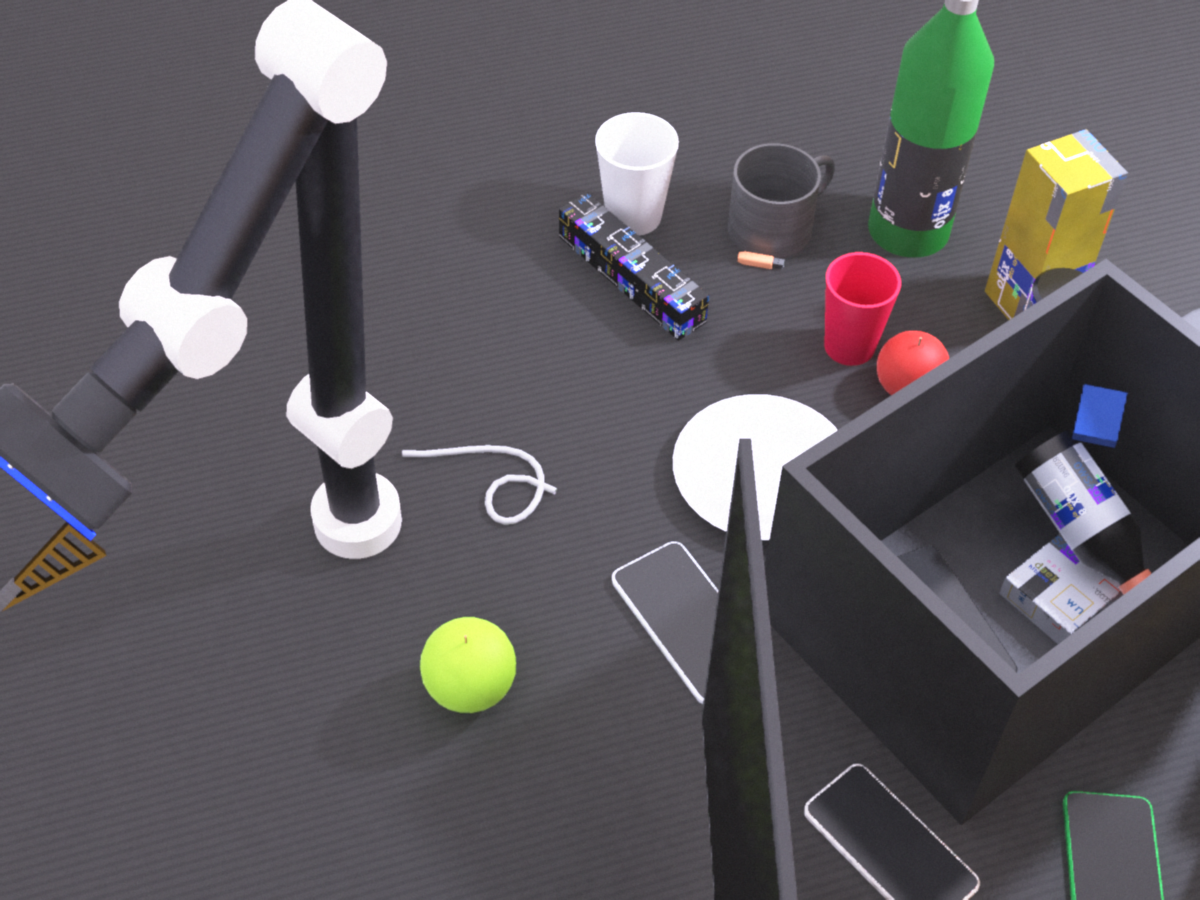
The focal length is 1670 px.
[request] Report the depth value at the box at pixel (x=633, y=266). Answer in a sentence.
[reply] The box at pixel (x=633, y=266) has a depth from the camera of 1.70 m.
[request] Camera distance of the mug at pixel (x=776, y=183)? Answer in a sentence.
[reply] The depth of the mug at pixel (x=776, y=183) is 1.80 m.
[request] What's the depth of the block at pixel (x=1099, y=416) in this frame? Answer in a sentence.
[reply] The photo places the block at pixel (x=1099, y=416) at a depth of 1.46 m.
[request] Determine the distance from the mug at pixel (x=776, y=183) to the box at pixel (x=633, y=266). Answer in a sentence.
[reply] As the crow flies, the mug at pixel (x=776, y=183) to the box at pixel (x=633, y=266) is 0.21 m.
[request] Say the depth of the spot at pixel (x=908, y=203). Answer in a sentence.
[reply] In this image, the depth of the spot at pixel (x=908, y=203) is roughly 1.71 m.
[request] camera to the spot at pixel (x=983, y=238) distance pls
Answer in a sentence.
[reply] From the viewpoint of this photo, the spot at pixel (x=983, y=238) is 1.79 m away.
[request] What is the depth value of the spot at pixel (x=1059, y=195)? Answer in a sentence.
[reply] In this image, the depth of the spot at pixel (x=1059, y=195) is roughly 1.56 m.
